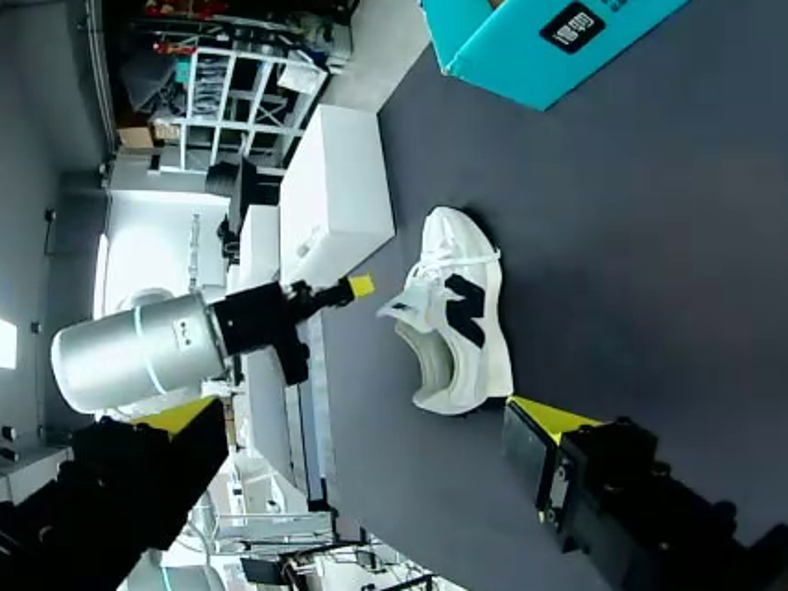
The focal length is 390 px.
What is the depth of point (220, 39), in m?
2.76
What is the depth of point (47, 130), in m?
3.30
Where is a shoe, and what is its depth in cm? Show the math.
Pixel: (449, 309)
Endpoints: (388, 317), (499, 306)
Size in the image = sqrt((499 - 388)^2 + (317 - 306)^2) = 112 px
True size: about 14.5 cm
Depth = focal length * true size / size in the image = 390 * 14.5 / 112 = 50.5 cm
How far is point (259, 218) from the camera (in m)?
1.77
